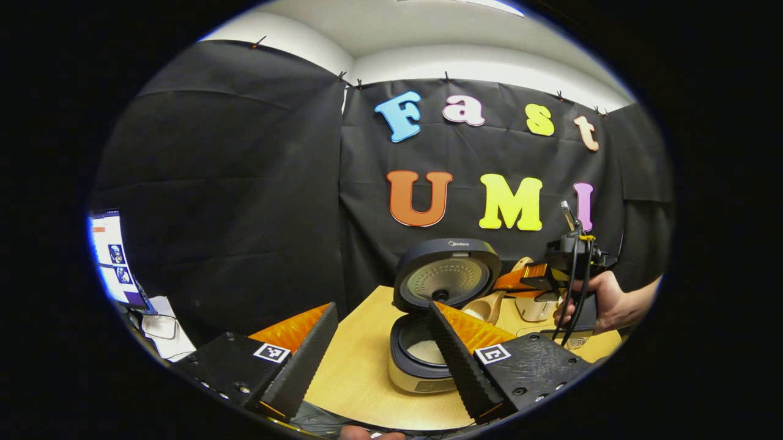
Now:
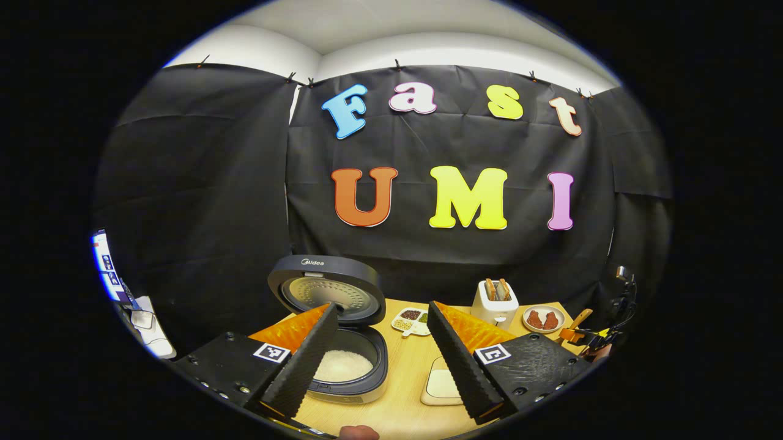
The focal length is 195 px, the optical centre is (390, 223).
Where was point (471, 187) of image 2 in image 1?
[514, 193]
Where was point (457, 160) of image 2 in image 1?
[503, 169]
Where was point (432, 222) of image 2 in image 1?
[481, 223]
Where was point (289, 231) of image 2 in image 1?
[339, 229]
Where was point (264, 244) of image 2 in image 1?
[313, 241]
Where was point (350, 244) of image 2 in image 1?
[402, 243]
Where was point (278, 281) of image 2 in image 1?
[414, 266]
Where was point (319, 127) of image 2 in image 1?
[371, 128]
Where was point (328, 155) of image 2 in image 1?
[382, 156]
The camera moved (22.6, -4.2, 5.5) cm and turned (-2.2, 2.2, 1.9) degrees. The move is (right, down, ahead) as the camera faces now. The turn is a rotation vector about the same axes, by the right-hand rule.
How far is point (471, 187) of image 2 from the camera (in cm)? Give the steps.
Match in image 1: (514, 193)
Lens distortion: too large to triangulate
Depth ≈ 78.8 cm
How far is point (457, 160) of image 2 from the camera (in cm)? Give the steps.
Match in image 1: (503, 169)
Lens distortion: too large to triangulate
Depth ≈ 78.7 cm
